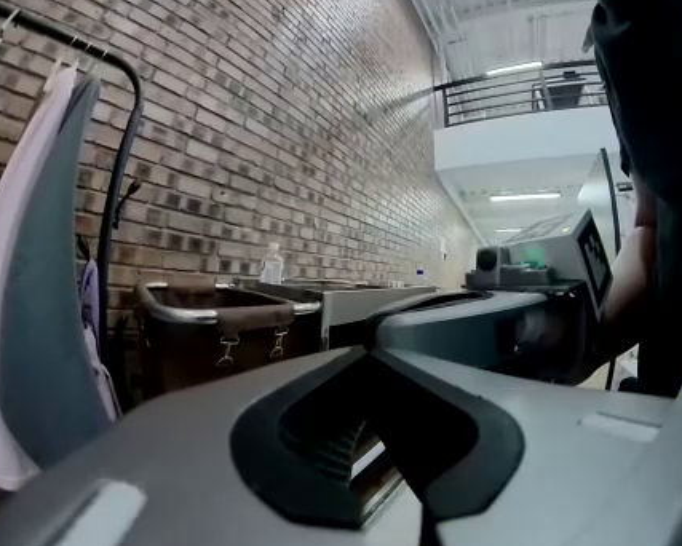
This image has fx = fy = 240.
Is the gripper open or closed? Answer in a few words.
It looks closed.
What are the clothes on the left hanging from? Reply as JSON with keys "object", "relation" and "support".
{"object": "clothes", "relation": "hanging from", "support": "black rack"}
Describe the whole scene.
The view is from low down in a tall room with a long brick wall and a railed upper level. Clothes hang from a black rack on the left, beside a dark brown hamper-like container. Grey and black gripper parts fill the foreground, and part of a person in dark clothing is visible on the right.
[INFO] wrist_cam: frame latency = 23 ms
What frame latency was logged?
The logged frame latency was 23 ms.
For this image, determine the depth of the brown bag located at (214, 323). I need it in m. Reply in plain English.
0.4 meters from the camera.
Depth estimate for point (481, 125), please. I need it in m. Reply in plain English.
2.3 meters, roughly.
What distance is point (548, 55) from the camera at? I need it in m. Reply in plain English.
About 2.3 meters from the camera.
